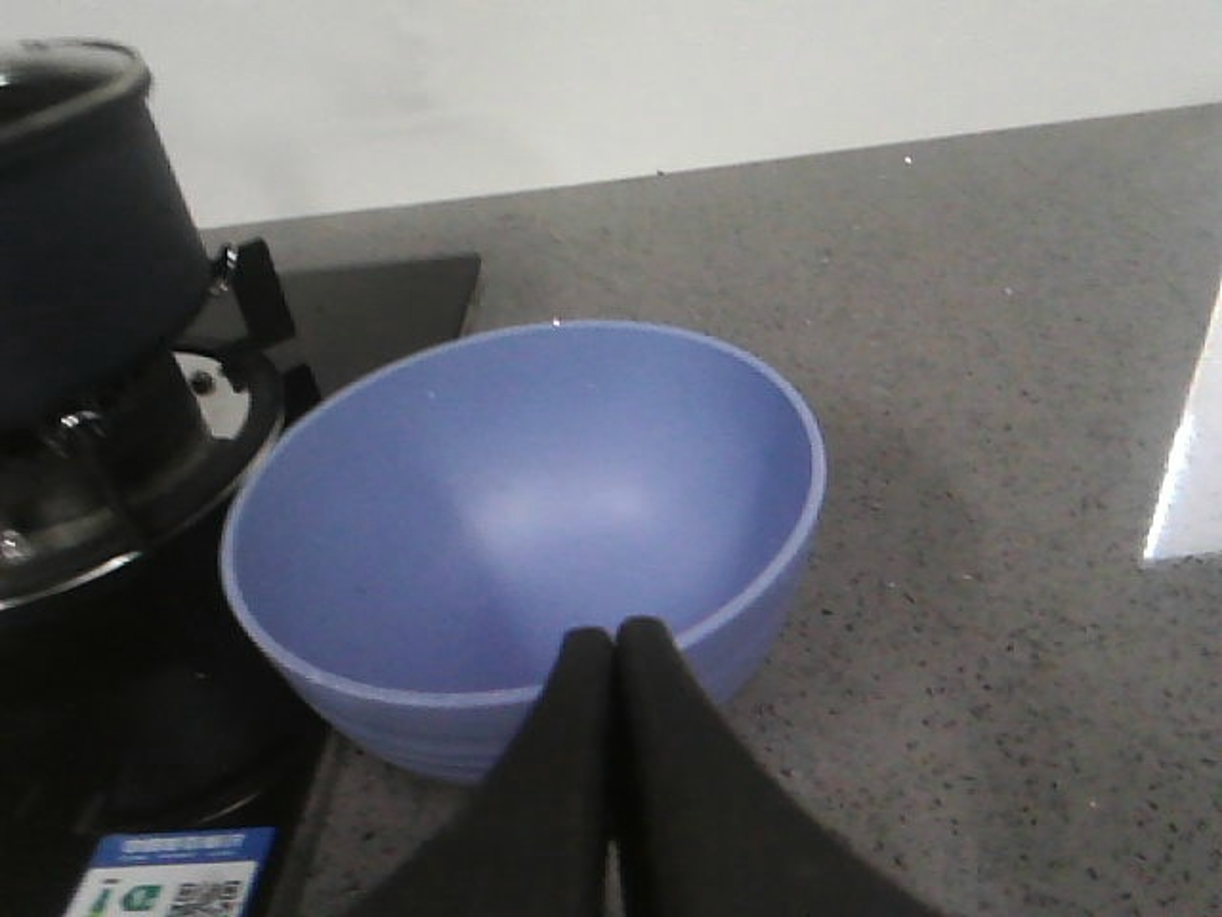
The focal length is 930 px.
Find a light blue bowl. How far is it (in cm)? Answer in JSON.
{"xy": [520, 486], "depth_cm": 31.3}
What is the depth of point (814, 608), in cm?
28.2
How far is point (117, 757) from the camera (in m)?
0.264
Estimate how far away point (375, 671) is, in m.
0.252
